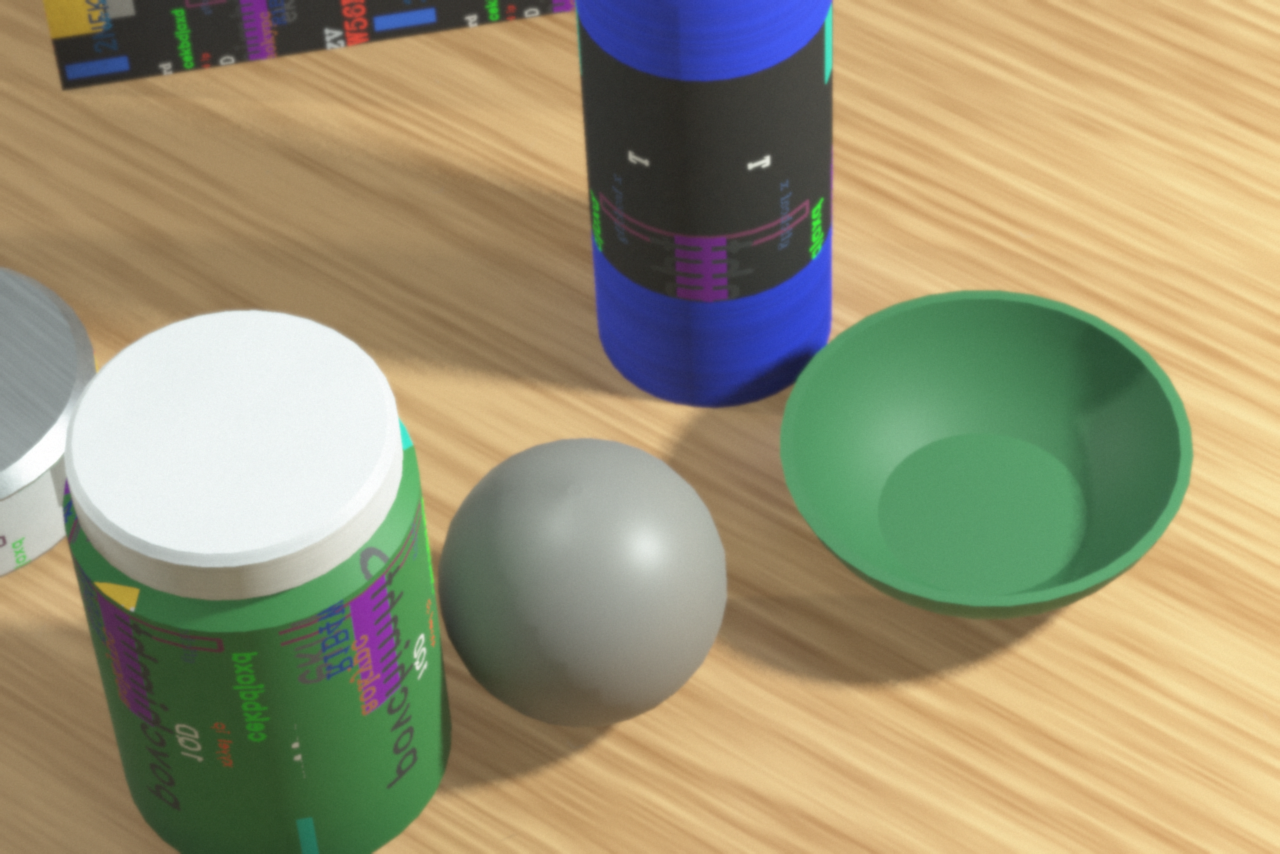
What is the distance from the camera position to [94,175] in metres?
1.015

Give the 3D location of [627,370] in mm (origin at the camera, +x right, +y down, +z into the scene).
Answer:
(-3, -14, 958)

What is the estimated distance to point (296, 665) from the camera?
80.3 cm

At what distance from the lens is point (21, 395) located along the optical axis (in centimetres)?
91.9

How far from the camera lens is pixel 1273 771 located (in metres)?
0.878

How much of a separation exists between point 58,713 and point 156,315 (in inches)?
4.98

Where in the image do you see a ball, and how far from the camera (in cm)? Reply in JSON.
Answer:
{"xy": [582, 582], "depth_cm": 84.5}

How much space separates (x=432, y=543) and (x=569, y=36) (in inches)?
7.04

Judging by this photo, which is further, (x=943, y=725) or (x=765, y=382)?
(x=765, y=382)

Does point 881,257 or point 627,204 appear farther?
point 881,257

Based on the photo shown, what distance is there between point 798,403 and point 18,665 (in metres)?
0.197

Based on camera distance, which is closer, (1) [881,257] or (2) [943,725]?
(2) [943,725]

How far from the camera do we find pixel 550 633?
0.847 m

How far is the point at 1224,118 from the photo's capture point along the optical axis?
101.3 cm

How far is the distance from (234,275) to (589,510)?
178mm

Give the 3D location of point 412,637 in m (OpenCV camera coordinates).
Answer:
(-0.049, 0.046, 0.829)

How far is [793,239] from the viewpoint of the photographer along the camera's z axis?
918mm

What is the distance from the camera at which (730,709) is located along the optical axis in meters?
0.895
